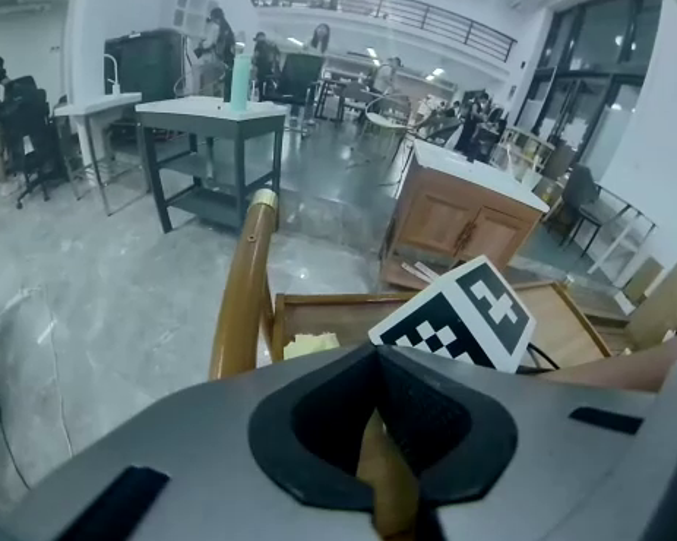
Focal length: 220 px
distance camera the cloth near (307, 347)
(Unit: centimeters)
24.2 centimeters.

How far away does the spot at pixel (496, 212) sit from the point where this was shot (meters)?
0.733 meters.

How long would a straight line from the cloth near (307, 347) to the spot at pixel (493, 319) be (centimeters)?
19.0 centimeters.

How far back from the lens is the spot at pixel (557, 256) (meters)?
1.395 meters.

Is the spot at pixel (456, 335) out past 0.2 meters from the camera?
No.

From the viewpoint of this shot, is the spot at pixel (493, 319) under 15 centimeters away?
Yes.

